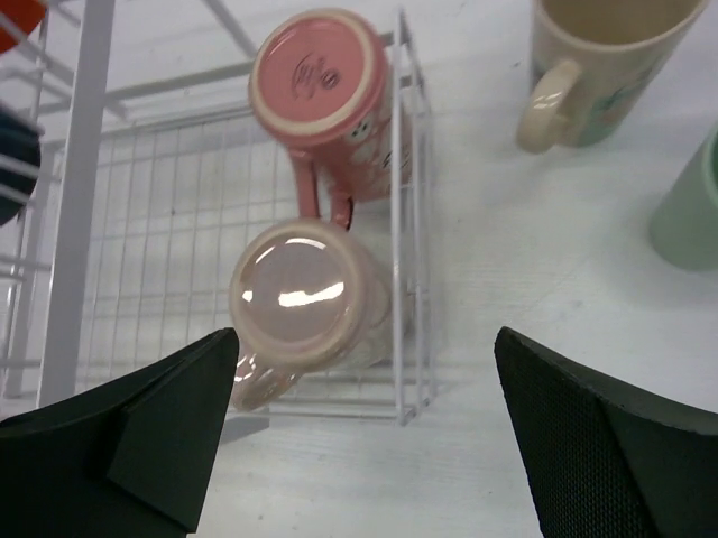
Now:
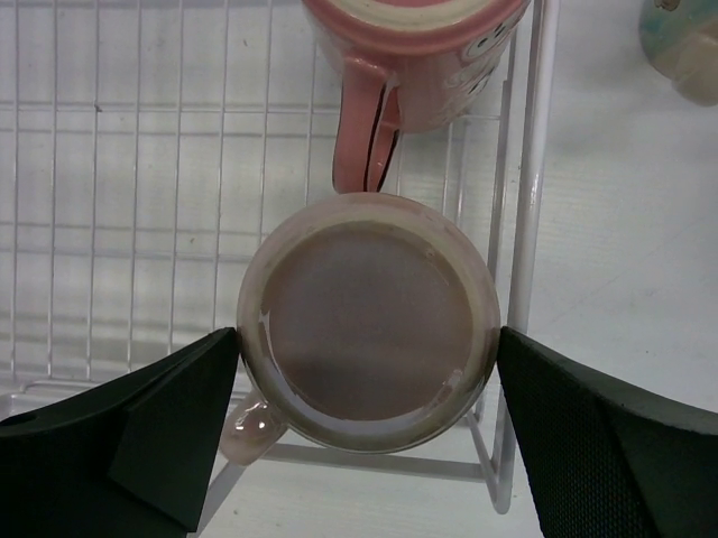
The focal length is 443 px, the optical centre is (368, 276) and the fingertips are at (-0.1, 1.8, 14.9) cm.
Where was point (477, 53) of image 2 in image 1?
[357, 140]
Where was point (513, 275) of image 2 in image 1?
[462, 300]
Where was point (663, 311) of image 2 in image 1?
[589, 318]
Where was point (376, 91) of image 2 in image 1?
[307, 166]
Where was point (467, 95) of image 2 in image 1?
[383, 169]
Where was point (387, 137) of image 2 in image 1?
[344, 202]
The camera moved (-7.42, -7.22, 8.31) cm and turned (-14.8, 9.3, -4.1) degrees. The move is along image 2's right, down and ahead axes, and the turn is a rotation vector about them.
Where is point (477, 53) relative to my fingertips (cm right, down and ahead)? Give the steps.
Same point in image 1: (357, 140)
Lens distortion: small
Without the rotation = (357, 140) rotated by (14.8, -9.3, 4.1) degrees = (293, -7)
Disparity in x = 293 - 477 = -184 px
Pixels from centre = 293 - 368 = -75 px
Depth = (focal length · move right - pixels from centre · move ahead) / disparity = (443 · (-7.42) - (-75) · 8.31) / (-184) = (-3287.06 - (-623.25)) / (-184) = -2663.81 / (-184) = 14.5 cm
Right of the camera = (x - centre x) · depth / focal length = (477 - 368) · 14.5 / 443 = 3.6 cm
Down from the camera = (y - centre y) · depth / focal length = (53 - 276) · 14.5 / 443 = -7.3 cm
Offset = (right, down, depth) - fingertips = (3.6, -7.3, 14.5) - (-0.1, 1.8, 14.9) = (3.7, -9.1, -0.4) cm
Between the fingers? no
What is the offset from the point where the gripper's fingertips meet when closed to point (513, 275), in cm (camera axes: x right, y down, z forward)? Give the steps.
Same point in image 1: (462, 300)
Lens distortion: small
Without the rotation = (462, 300) rotated by (14.8, -9.3, 4.1) degrees = (392, 189)
Disparity in x = 392 - 513 = -121 px
Pixels from centre = 392 - 368 = 24 px
Depth = (focal length · move right - pixels from centre · move ahead) / disparity = (443 · (-7.42) - 24 · 8.31) / (-121) = (-3287.06 - 199.44) / (-121) = -3486.5 / (-121) = 28.8 cm
Right of the camera = (x - centre x) · depth / focal length = (513 - 368) · 28.8 / 443 = 9.4 cm
Down from the camera = (y - centre y) · depth / focal length = (275 - 276) · 28.8 / 443 = -0.1 cm
Offset = (right, down, depth) - fingertips = (9.4, -0.1, 28.8) - (-0.1, 1.8, 14.9) = (9.5, -1.9, 13.9) cm
Between the fingers? no
